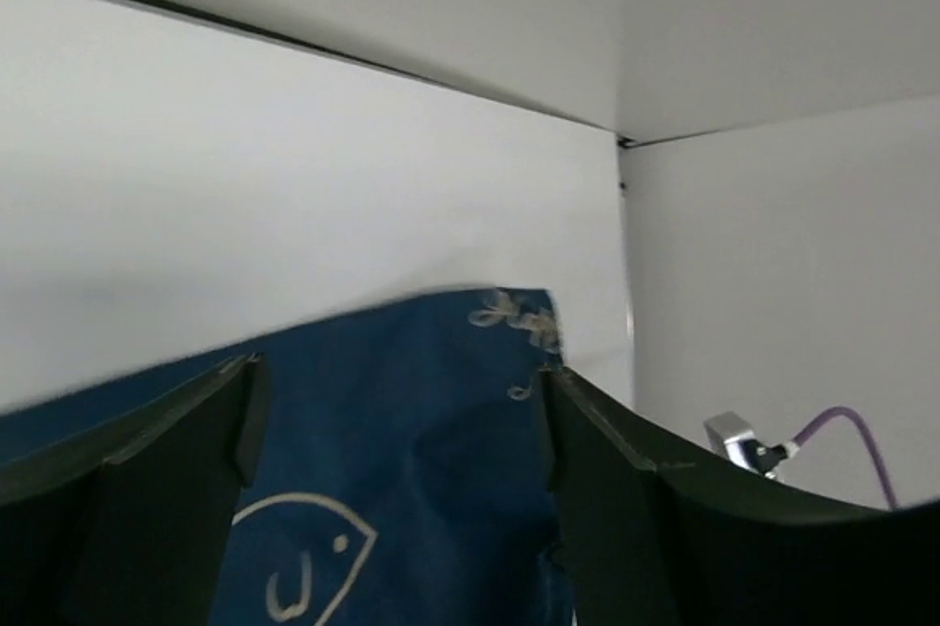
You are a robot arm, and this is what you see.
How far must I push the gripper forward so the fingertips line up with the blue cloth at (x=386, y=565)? about 8.4 centimetres
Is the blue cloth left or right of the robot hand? left
